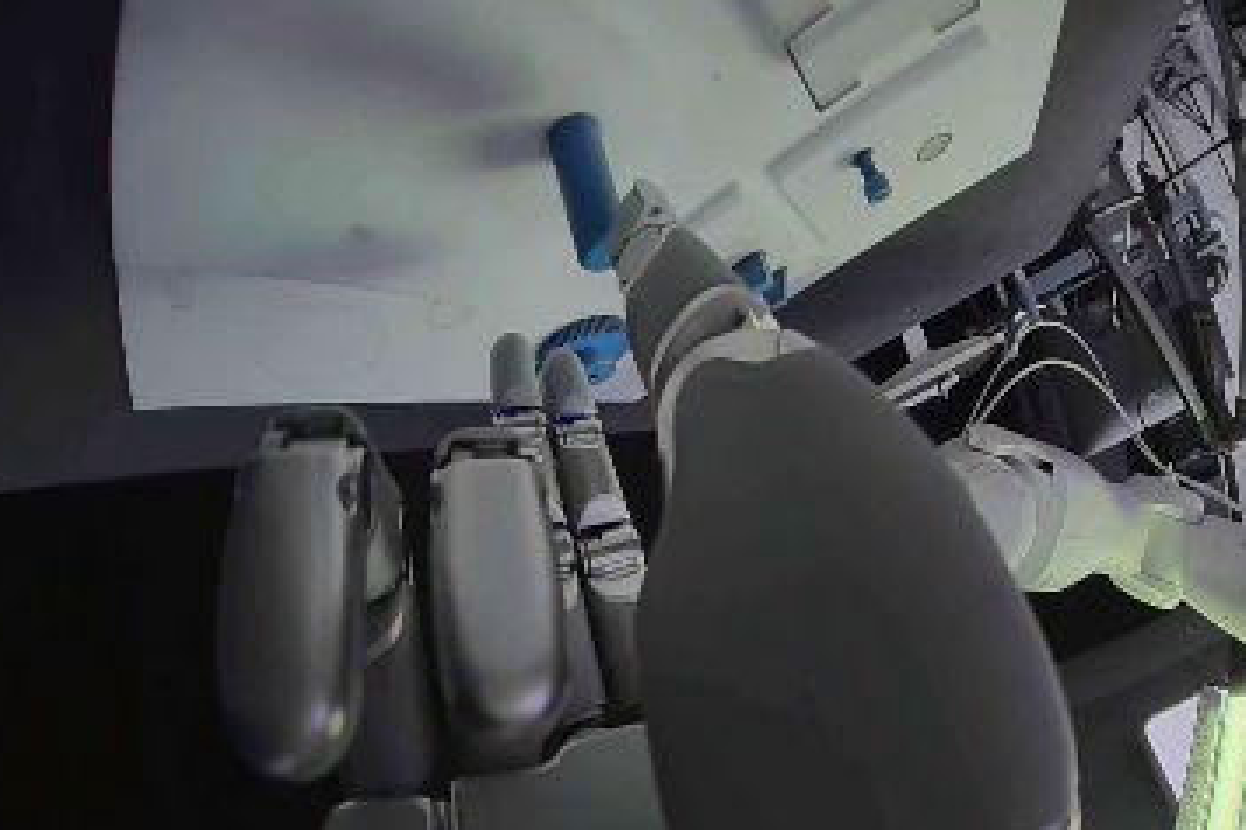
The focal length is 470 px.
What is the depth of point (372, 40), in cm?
8.8
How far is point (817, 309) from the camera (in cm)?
43.2
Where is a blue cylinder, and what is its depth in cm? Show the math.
Position in the image: (579, 145)
Endpoints: (569, 116), (608, 265)
Size in the image = sqrt((608 - 569)^2 + (265 - 116)^2) = 154 px
Real size ≈ 4.5 cm
Distance = focal length * real size / size in the image = 470 * 4.5 / 154 = 13.7 cm
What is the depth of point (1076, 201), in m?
0.409
